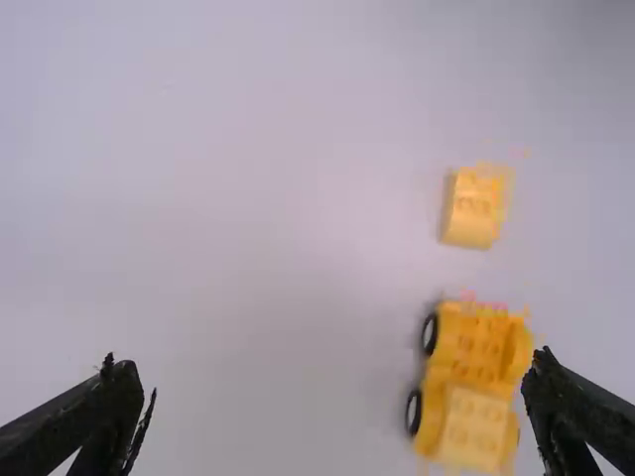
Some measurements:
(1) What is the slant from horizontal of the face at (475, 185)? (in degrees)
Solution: approx. 7 degrees
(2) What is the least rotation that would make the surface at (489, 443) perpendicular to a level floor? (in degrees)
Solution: approx. 80 degrees
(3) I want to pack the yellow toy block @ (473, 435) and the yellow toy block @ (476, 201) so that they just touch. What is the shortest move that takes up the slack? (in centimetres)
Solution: approx. 8.2 cm
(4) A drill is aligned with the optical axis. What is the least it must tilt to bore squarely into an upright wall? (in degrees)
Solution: approx. 84 degrees
